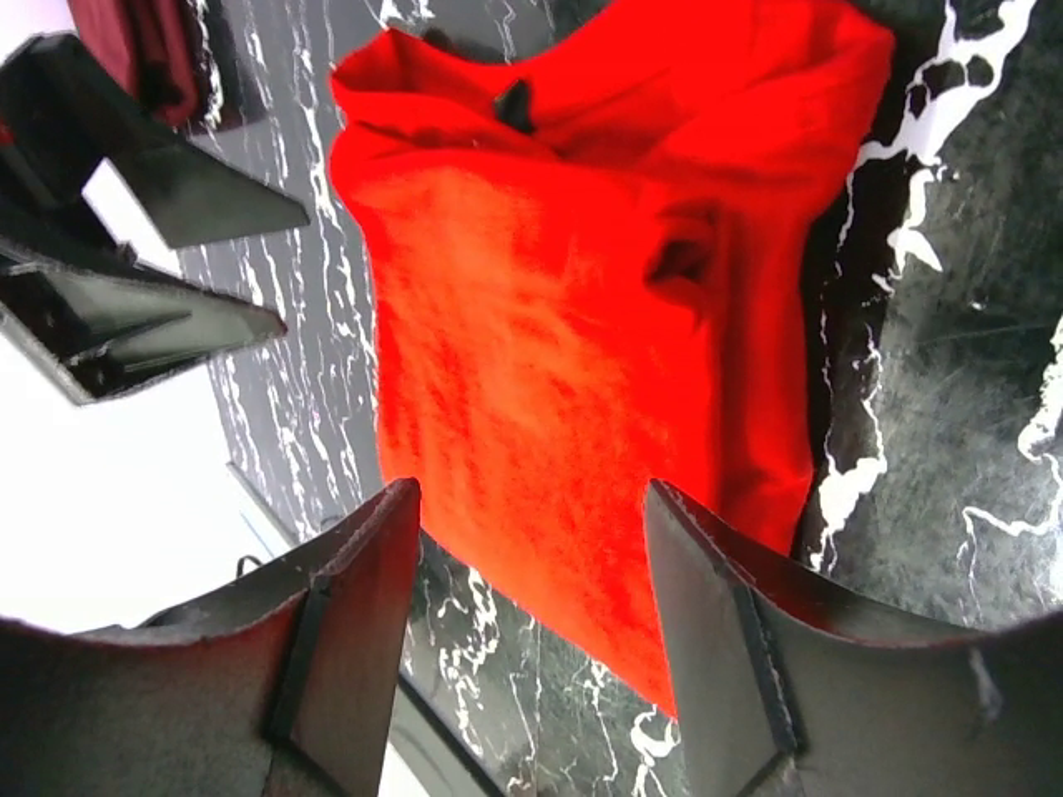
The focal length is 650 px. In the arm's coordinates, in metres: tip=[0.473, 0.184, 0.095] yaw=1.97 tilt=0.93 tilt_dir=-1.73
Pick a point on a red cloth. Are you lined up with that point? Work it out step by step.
Red cloth: at (567, 364)
Spot straight below the gripper: (655, 431)
Offset right in the image ≈ -0.041 m
Offset up in the image ≈ 0.006 m
Image right, in the arm's axes = (cos(yaw), sin(yaw)) = (cos(1.97), sin(1.97)) = (-0.389, 0.921)
Image up, in the arm's axes = (-sin(yaw), cos(yaw)) = (-0.921, -0.389)
Move = offset right × image right + offset up × image up = -0.041 × (-0.389, 0.921) + 0.006 × (-0.921, -0.389) = (0.010, -0.040) m
Target = tip + move = (0.473, 0.184) + (0.010, -0.040) = (0.483, 0.144) m
Distance to move = √(0.010² + (-0.040)²) = 0.041 m
Lined up (within 0.02 m)? 0.041 ≥ 0.02, so no
